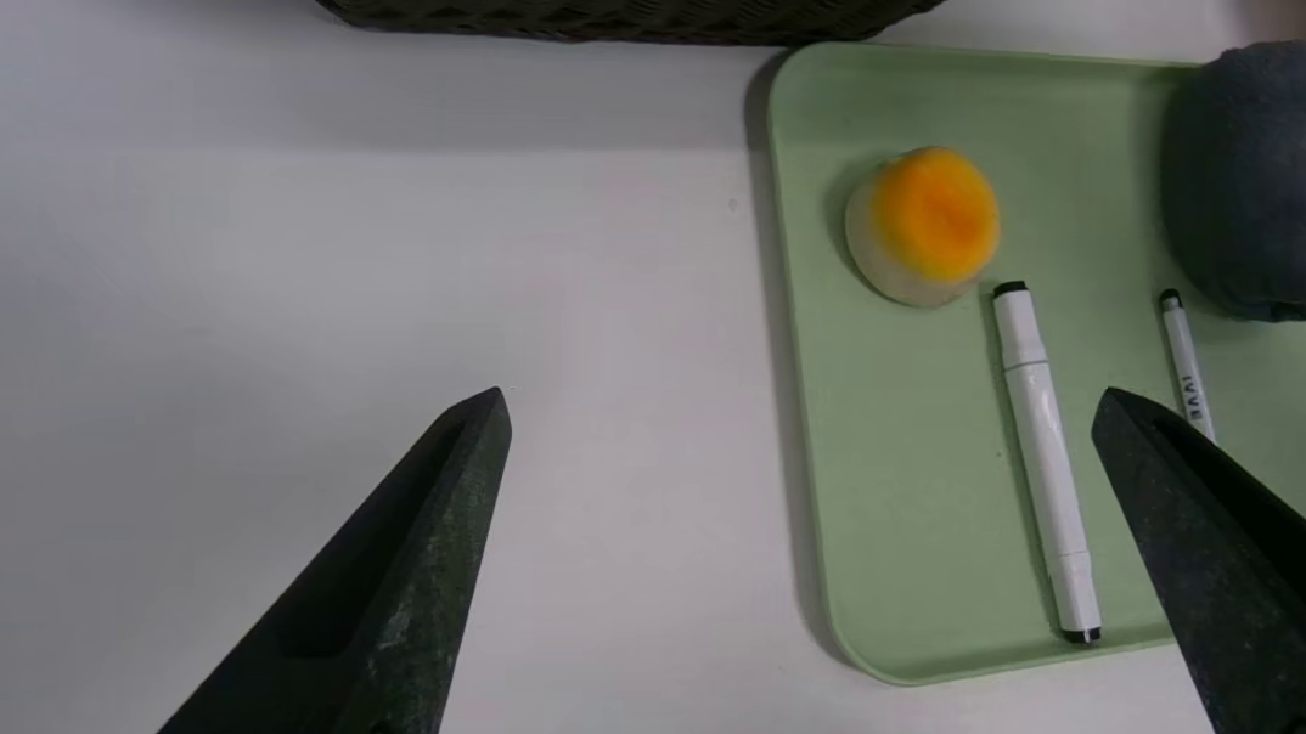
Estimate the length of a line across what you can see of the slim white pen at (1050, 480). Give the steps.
Physical size ~ 15.4 cm
Edges: (1008, 284), (1086, 644)
Size in the image = sqrt((1086 - 1008)**2 + (644 - 284)**2) = 368 px
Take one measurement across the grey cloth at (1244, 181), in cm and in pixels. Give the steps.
Physical size ~ 12.2 cm
Edges: (1230, 52), (1261, 319)
Size in the image = sqrt((1261 - 1230)**2 + (319 - 52)**2) = 269 px
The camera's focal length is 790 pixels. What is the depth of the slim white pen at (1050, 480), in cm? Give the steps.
Depth = focal length * physical size / size in the image = 790 * 15.4 / 368 = 33.1 cm
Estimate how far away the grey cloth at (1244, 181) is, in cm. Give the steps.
Depth = focal length * physical size / size in the image = 790 * 12.2 / 269 = 35.8 cm
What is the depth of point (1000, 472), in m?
0.335
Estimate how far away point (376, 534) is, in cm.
8.9
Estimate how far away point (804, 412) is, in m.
0.312
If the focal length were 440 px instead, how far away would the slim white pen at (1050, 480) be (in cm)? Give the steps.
Depth = focal length * physical size / size in the image = 440 * 15.4 / 368 = 18.4 cm
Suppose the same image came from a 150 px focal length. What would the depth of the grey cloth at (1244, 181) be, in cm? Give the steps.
Depth = focal length * physical size / size in the image = 150 * 12.2 / 269 = 6.8 cm
